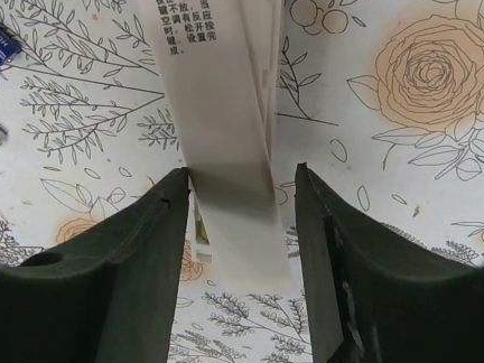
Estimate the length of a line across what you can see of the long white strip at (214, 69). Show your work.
True span ~ 2.5 cm
Edge pixels: (164, 82), (249, 61)
Span in the image = sqrt((249 - 164)**2 + (82 - 61)**2) = 88 px
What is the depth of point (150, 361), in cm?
9.2
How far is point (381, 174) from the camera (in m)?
0.168
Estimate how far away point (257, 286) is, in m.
0.162
